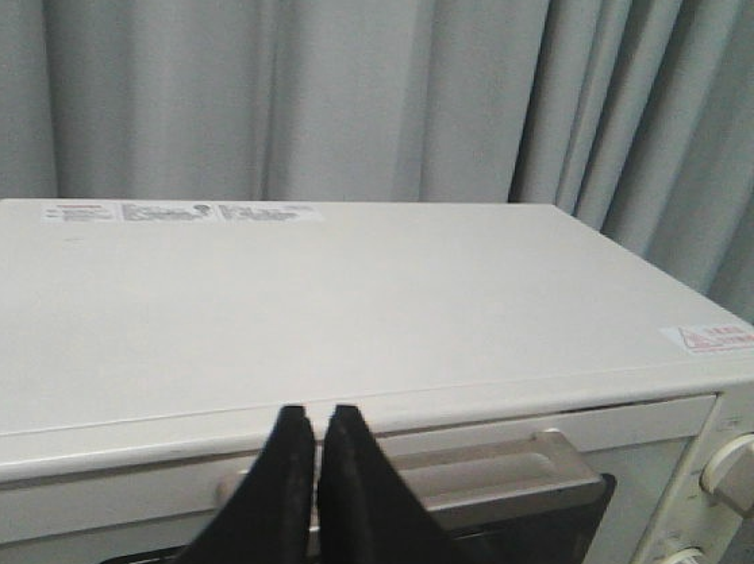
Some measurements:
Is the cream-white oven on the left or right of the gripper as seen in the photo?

right

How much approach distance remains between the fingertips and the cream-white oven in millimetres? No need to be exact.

146

